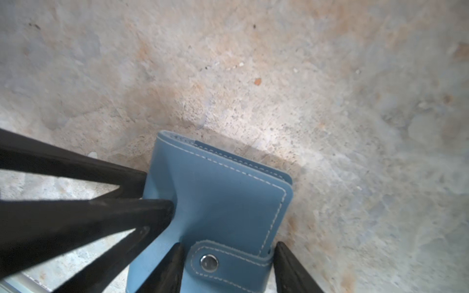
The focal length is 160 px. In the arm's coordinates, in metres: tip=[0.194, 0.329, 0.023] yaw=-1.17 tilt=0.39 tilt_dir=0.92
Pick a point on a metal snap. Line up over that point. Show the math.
Metal snap: pixel (209, 262)
Going straight down, the gripper lands at: (224, 252)
Error right in the image ≈ -0.005 m
Error up in the image ≈ 0.000 m
Image right, in the arm's axes = (cos(yaw), sin(yaw)) = (cos(-1.17), sin(-1.17)) = (0.390, -0.921)
Image up, in the arm's axes = (-sin(yaw), cos(yaw)) = (0.921, 0.390)
Move = error right · image right + error up · image up = -0.005 · (0.390, -0.921) + 0.000 · (0.921, 0.390) = (-0.002, 0.005) m
New position = tip + move = (0.194, 0.329) + (-0.002, 0.005) = (0.192, 0.334) m
Length of the move = √((-0.002)² + 0.005²) = 0.005 m
Already lined up (within 0.02 m)? 0.005 < 0.02, so yes
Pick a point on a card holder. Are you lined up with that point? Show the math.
Card holder: pixel (218, 203)
Going straight down, the gripper lands at: (224, 252)
Error right in the image ≈ -0.001 m
Error up in the image ≈ 0.031 m
Image right, in the arm's axes = (cos(yaw), sin(yaw)) = (cos(-1.17), sin(-1.17)) = (0.390, -0.921)
Image up, in the arm's axes = (-sin(yaw), cos(yaw)) = (0.921, 0.390)
Move = error right · image right + error up · image up = -0.001 · (0.390, -0.921) + 0.031 · (0.921, 0.390) = (0.028, 0.013) m
New position = tip + move = (0.194, 0.329) + (0.028, 0.013) = (0.222, 0.342) m
Length of the move = √(0.028² + 0.013²) = 0.031 m
Lined up (within 0.02 m)? 0.031 ≥ 0.02, so no
